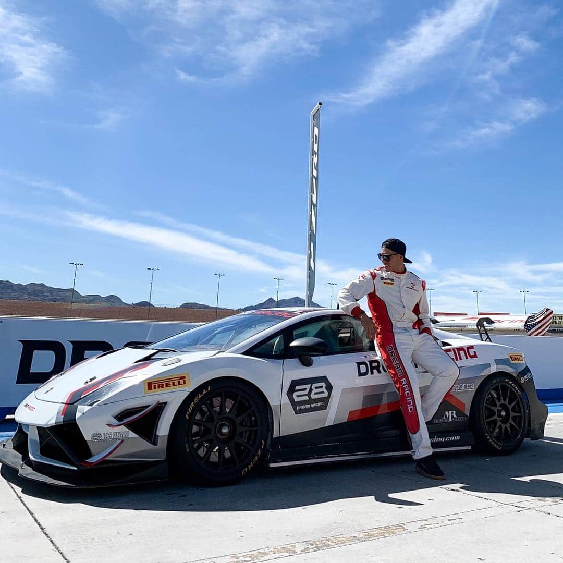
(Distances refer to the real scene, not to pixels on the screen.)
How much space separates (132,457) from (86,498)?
358 millimetres

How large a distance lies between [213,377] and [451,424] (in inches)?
89.4

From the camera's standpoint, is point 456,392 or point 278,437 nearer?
point 278,437

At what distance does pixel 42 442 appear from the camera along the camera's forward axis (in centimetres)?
381

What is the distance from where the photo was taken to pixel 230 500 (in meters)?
3.67

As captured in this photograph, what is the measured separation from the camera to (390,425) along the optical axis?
4754mm

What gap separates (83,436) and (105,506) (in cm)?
43

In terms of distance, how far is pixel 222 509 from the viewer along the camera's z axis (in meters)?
3.50

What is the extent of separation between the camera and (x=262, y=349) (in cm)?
441

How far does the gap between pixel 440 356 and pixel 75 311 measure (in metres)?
74.7

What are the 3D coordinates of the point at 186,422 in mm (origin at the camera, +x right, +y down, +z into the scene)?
(-612, 907, 3861)

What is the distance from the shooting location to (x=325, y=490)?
13.0 feet

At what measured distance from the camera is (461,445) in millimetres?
5109

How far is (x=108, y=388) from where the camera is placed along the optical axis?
383cm

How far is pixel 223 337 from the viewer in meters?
4.68

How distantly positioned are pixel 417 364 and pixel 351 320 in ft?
2.11

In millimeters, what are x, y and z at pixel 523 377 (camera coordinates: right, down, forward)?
(2252, 890, 5582)

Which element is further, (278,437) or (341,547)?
(278,437)

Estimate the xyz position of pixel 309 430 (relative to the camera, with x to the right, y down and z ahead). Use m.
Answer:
(0.20, 1.08, 4.37)

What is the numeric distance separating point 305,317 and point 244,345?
0.65 m

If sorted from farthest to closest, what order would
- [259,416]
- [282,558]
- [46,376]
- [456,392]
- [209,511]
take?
[46,376]
[456,392]
[259,416]
[209,511]
[282,558]

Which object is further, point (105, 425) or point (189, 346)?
point (189, 346)

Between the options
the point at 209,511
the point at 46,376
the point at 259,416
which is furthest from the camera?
the point at 46,376
